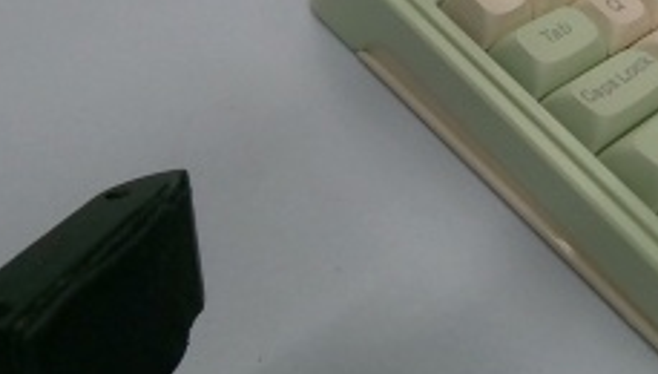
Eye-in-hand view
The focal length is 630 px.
What distance separates the spot at pixel (122, 260) from the camera? A rough figure will do. Tell me briefly.
Answer:
3 inches, roughly.
Give the depth of the spot at pixel (297, 274) relative to the camera. A rough figure will do. Tell me briefly.
Answer:
Roughly 6 inches from the viewpoint.
Which of these is closer to the viewer: the spot at pixel (15, 61) or the spot at pixel (397, 240)? Tell me briefly.
Answer:
Going with the spot at pixel (397, 240).
